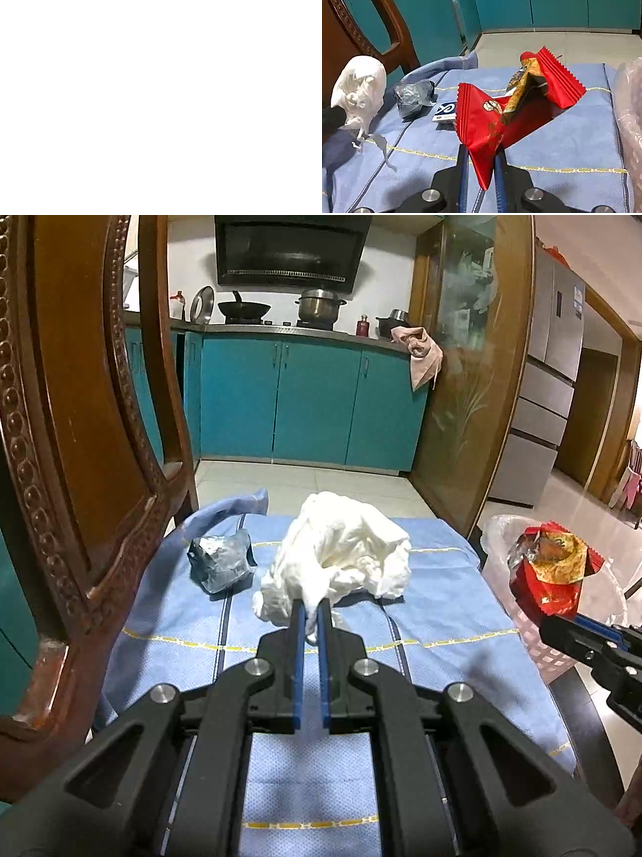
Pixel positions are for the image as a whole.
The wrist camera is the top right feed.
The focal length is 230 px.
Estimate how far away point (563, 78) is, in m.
0.10
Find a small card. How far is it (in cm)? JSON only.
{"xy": [444, 112], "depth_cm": 34.7}
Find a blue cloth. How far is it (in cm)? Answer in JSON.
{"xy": [560, 149], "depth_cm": 26.4}
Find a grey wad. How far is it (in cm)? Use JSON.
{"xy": [415, 97], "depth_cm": 37.6}
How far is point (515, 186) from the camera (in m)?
0.08
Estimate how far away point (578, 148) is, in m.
0.26
